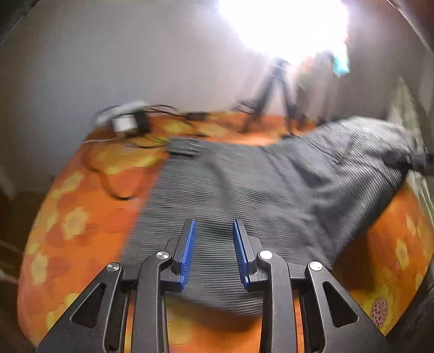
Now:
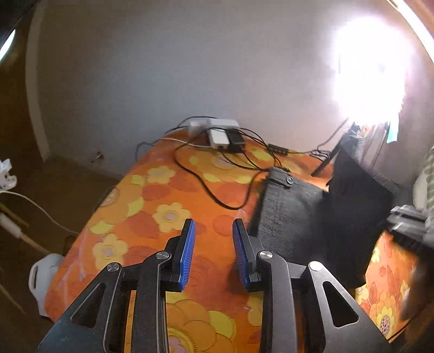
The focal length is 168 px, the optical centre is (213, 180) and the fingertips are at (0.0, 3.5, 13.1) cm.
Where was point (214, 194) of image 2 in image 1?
[110, 187]
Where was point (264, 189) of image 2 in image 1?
[160, 167]
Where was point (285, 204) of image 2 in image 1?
[187, 179]
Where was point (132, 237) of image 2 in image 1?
[49, 250]
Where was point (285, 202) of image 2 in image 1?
[188, 176]
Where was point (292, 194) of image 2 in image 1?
[200, 163]
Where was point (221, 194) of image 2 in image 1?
[117, 185]
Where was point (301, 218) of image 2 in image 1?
[211, 192]
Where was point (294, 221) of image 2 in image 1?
[199, 199]
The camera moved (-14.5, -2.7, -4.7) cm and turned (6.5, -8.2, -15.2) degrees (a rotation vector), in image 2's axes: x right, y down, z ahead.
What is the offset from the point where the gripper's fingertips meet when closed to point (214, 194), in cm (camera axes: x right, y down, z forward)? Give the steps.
In image 1: (110, 187)
Lens distortion: too large to triangulate
Depth by eye ≈ 32.8 cm
Right of the camera ≈ 0.1 cm
Down from the camera ≈ 2.6 cm
Offset = (right, down, depth) − fingertips = (0.1, 2.6, 32.8) − (0.0, 3.5, 13.1) = (0.1, -0.9, 19.7) cm
Would the fingertips close on that exact spot? no
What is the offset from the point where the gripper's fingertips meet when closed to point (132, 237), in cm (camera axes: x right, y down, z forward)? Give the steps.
In image 1: (49, 250)
Lens distortion: too large to triangulate
Depth by eye ≈ 23.2 cm
Right of the camera ≈ -12.9 cm
Down from the camera ≈ 9.0 cm
Offset = (right, down, depth) − fingertips = (-12.9, 9.0, 23.2) − (0.0, 3.5, 13.1) = (-12.9, 5.5, 10.1) cm
Would the fingertips close on that exact spot? no
